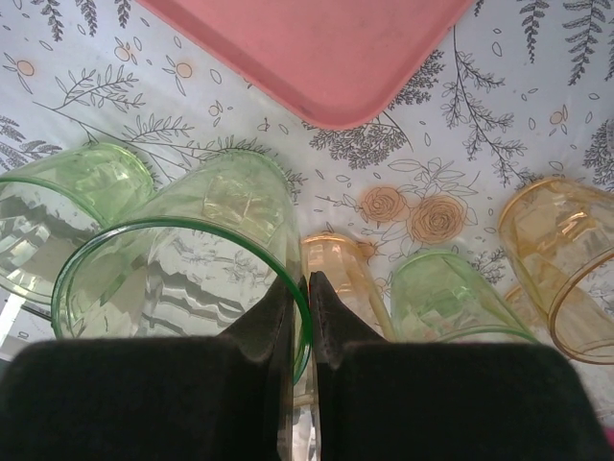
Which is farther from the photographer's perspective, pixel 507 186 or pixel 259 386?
pixel 507 186

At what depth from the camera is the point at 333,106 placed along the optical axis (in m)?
0.218

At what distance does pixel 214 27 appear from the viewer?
0.647 feet

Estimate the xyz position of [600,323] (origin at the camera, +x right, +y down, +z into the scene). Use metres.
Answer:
(0.176, 0.057, 0.225)

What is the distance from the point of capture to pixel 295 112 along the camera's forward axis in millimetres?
210

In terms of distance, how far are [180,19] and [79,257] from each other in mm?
140

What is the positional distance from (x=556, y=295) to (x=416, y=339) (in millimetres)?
73

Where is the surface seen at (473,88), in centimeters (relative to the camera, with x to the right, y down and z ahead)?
(9.5, -8.1, 21.7)

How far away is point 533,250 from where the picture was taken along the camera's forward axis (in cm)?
20.8

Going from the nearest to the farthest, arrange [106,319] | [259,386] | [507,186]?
[259,386] → [106,319] → [507,186]

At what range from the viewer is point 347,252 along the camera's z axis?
10.20 inches

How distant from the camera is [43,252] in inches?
8.31

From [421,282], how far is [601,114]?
0.481ft

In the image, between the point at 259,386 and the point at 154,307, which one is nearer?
the point at 259,386

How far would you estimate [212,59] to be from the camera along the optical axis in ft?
0.683

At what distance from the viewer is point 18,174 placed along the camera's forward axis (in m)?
0.163

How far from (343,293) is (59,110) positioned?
0.657 feet

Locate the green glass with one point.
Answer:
(182, 279)
